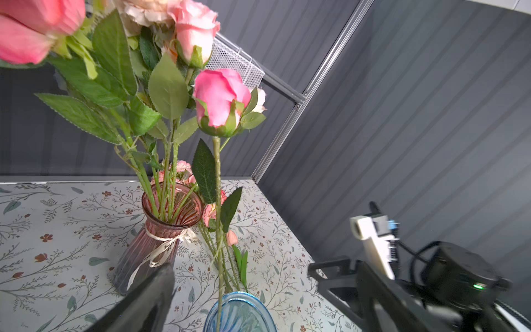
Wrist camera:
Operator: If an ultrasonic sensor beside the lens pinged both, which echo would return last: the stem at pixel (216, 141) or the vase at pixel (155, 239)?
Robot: the vase
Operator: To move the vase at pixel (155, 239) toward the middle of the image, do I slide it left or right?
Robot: right
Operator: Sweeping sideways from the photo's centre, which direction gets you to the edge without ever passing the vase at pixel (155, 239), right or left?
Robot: right
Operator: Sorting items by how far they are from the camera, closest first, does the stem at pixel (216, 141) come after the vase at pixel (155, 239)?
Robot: no
